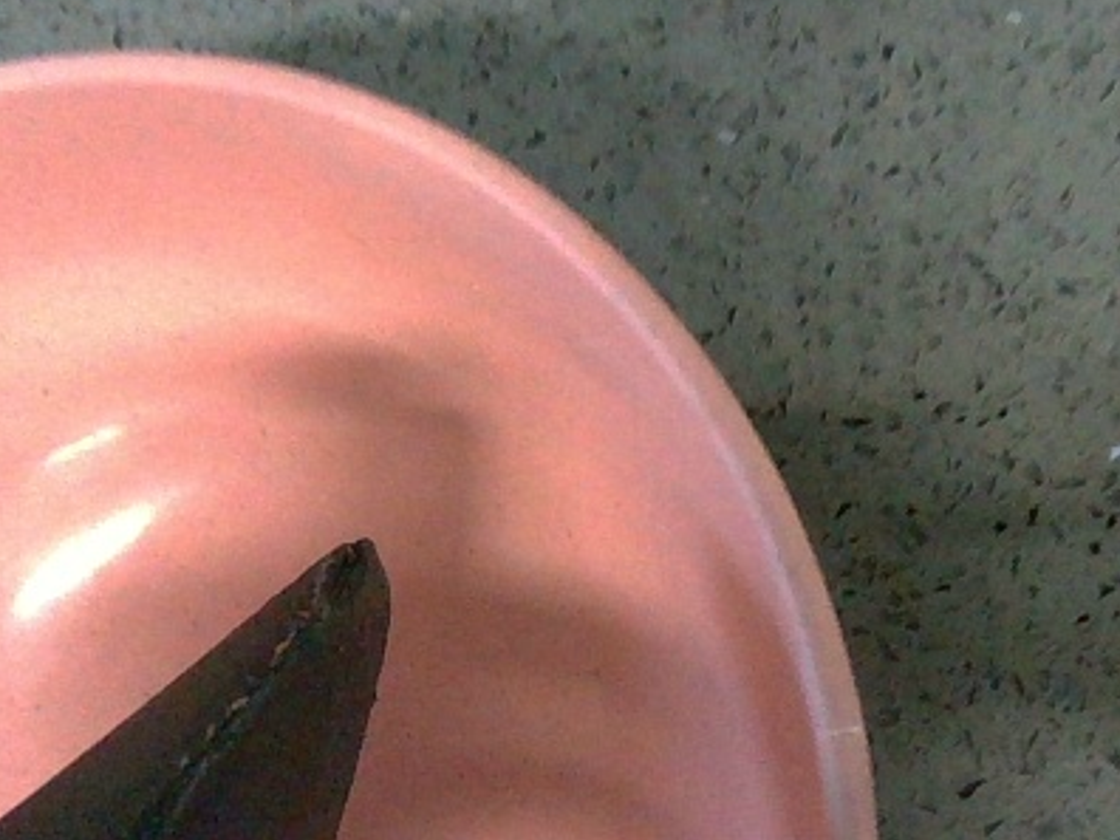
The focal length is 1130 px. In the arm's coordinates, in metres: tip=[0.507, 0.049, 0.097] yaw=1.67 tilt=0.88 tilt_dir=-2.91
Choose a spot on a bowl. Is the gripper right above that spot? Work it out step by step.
Bowl: pixel (210, 442)
Spot straight below the gripper: (805, 565)
Gap right in the picture ≈ -0.078 m
Gap up in the picture ≈ 0.019 m
Picture right, in the arm's axes = (cos(yaw), sin(yaw)) = (cos(1.67), sin(1.67)) = (-0.099, 0.995)
Picture up, in the arm's axes = (-sin(yaw), cos(yaw)) = (-0.995, -0.099)
Move = gap right * picture right + gap up * picture up = -0.078 * (-0.099, 0.995) + 0.019 * (-0.995, -0.099) = (-0.011, -0.079) m
Target = tip + move = (0.507, 0.049) + (-0.011, -0.079) = (0.496, -0.030) m
Distance to move = sqrt((-0.011)^2 + (-0.079)^2) = 0.080 m
Lined up (within 0.02 m)? 0.080 >= 0.02, so no
